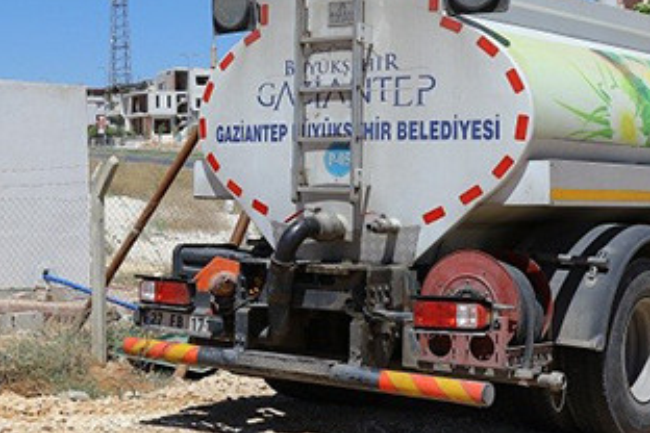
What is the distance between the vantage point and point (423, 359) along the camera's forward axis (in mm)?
6611

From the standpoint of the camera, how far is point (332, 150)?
287 inches

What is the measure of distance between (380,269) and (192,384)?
9.63ft

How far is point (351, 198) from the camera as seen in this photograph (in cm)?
709

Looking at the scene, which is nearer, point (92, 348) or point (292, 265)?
point (292, 265)

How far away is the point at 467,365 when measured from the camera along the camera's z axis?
647 cm

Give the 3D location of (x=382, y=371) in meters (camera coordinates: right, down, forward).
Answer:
(0.31, 0.83, 6.62)

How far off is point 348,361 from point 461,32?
1919 millimetres

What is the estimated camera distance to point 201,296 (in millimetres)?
7691

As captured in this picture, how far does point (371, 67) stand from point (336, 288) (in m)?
1.28

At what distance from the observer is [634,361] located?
7.61 m

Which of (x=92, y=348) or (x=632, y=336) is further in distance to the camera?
(x=92, y=348)

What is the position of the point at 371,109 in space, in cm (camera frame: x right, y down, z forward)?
(27, -62, 712)

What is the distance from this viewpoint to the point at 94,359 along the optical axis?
9550mm

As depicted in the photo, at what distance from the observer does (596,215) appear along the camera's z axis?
290 inches

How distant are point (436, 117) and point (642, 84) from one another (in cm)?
155

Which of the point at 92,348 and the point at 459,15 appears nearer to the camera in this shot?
the point at 459,15

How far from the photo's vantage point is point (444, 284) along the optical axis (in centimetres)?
664

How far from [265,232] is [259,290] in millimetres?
368

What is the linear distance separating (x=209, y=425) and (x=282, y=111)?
201cm

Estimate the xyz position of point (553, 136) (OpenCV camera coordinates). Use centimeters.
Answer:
(123, -43, 666)
